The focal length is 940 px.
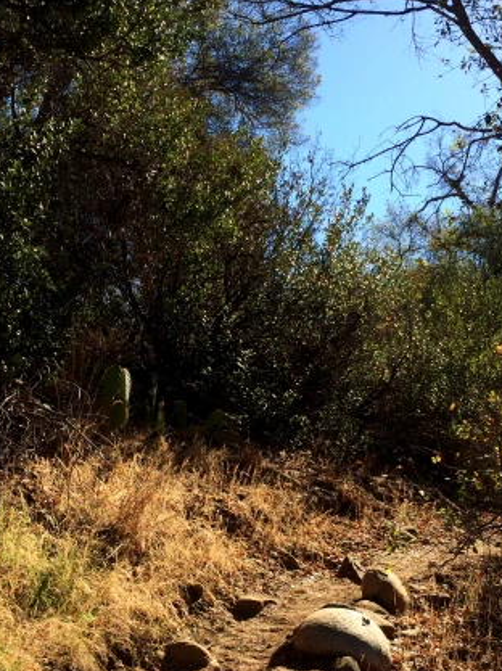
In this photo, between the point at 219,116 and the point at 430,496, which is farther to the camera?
the point at 219,116

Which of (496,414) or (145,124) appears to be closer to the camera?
(496,414)

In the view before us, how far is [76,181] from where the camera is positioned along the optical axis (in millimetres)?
9202

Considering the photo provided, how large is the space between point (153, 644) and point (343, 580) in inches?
90.1

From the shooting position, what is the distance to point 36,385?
7.72 metres

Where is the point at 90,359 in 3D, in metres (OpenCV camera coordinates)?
(-1.60, 0.24, 9.38)

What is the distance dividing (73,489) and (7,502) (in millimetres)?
727

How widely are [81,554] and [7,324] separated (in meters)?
2.04

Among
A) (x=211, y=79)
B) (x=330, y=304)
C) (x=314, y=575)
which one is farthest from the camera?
(x=211, y=79)

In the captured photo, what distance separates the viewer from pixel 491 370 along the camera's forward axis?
1070 centimetres

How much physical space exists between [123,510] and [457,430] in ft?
8.14

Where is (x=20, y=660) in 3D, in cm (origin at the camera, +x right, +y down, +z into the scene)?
(-112, 158, 455)

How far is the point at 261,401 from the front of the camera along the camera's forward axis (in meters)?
10.6

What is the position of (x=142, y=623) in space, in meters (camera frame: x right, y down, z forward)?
(-0.68, 1.81, 5.86)

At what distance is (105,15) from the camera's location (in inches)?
306

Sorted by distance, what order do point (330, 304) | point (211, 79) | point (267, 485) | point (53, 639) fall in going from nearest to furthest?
point (53, 639)
point (267, 485)
point (330, 304)
point (211, 79)

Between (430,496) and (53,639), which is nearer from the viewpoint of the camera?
(53,639)

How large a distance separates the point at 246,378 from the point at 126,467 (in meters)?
3.19

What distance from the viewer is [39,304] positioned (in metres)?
7.81

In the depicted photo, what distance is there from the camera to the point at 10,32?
25.0 ft

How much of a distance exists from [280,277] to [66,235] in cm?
275

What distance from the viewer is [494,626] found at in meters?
6.18

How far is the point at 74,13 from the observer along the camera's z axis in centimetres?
765
